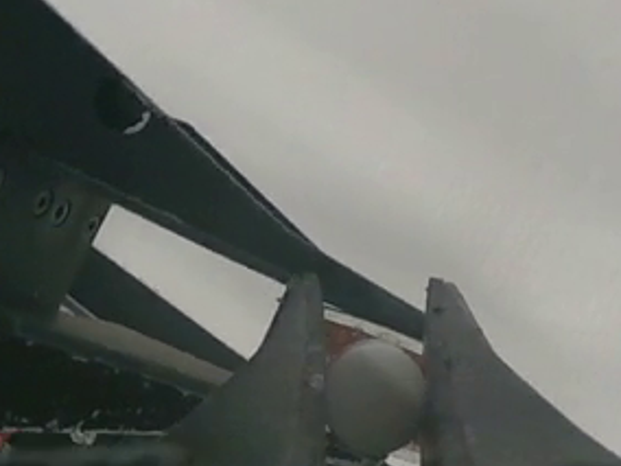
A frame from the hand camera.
The spot at [606, 261] is it farther from camera than the spot at [490, 401]?
Yes.
Is the spot at [440, 103] farther from the camera than the spot at [147, 16], or is it the other way around?
The spot at [147, 16].
How far is the spot at [239, 112] from me, looking through this camera? In inches, please.
19.7 inches.
How far does the camera sit from the spot at [226, 7]? In inches, please.
20.3 inches.
Depth to the spot at [429, 167], please. In inches, please.
17.8 inches.
